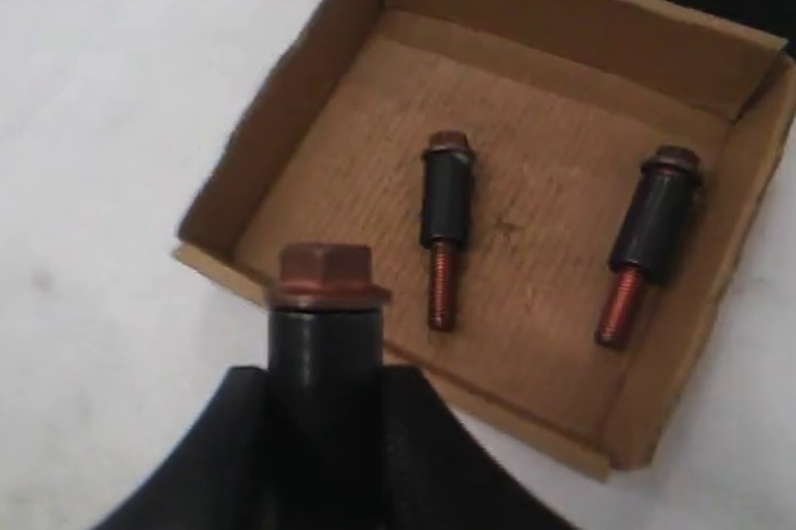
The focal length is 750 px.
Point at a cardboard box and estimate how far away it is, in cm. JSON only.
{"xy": [552, 26], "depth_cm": 28.9}
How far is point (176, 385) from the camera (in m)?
0.272
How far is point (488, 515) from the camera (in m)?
0.076
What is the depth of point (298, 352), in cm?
10.6
